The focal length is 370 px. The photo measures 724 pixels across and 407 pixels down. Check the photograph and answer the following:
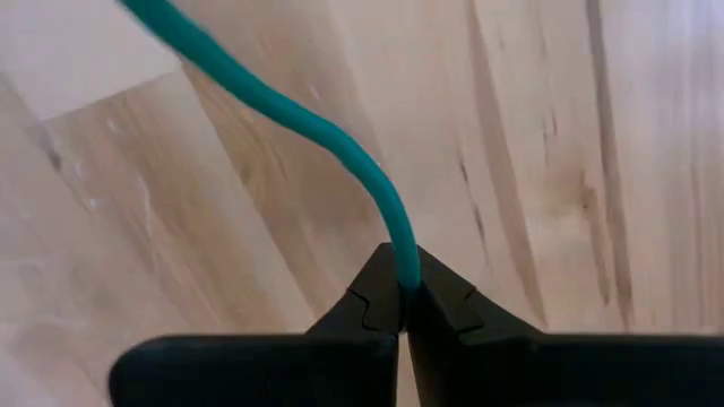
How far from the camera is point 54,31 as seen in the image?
9.8 cm

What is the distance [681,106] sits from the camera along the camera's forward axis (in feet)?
0.499

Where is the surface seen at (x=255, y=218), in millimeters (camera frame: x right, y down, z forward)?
(-36, 6, 125)

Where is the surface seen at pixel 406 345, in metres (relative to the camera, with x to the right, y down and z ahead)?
(0.020, 0.061, 0.155)

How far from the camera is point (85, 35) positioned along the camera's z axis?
10.0 cm

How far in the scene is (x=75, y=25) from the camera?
9.9 cm

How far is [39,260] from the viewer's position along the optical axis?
11.3 centimetres

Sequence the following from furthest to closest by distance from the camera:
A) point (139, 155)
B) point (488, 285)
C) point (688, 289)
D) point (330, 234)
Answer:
point (688, 289) > point (488, 285) > point (330, 234) > point (139, 155)

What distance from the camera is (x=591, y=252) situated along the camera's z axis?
164 mm

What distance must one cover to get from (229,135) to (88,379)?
0.328 feet

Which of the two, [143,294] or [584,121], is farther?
[584,121]

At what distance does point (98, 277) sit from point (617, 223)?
0.206 meters

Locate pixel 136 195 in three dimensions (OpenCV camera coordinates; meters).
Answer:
(-0.070, -0.002, 0.114)

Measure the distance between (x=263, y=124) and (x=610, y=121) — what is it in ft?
0.446

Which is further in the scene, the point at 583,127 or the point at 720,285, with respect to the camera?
the point at 720,285

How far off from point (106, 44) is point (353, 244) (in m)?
0.097

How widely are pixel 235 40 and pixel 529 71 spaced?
0.334ft

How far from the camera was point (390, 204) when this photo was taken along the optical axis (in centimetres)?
7.9

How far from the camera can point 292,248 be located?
13.1 centimetres

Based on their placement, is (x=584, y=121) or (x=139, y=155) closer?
(x=139, y=155)

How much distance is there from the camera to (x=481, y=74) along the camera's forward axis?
0.422ft

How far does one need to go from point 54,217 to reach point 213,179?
0.048m

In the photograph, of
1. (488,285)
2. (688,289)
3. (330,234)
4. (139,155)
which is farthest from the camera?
(688,289)
